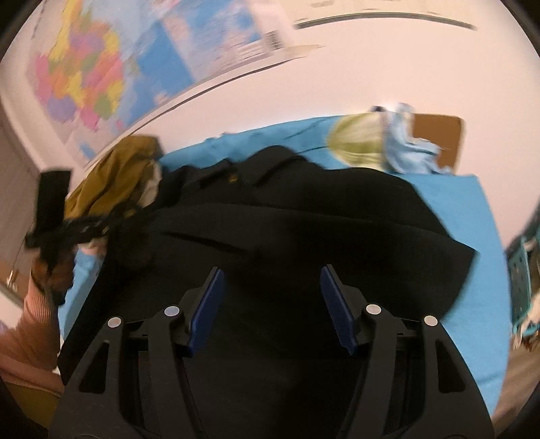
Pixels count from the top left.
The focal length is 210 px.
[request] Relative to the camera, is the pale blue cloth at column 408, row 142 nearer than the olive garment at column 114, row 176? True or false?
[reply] True.
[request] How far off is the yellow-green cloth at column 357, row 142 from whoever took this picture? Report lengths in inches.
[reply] Somewhere near 10.5 in.
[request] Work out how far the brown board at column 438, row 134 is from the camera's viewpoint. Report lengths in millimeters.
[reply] The depth is 213 mm.
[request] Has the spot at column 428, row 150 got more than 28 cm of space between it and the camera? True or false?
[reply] False.
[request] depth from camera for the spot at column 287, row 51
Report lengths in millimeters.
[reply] It's 211 mm away.
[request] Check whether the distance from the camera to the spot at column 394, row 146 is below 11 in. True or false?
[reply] True.
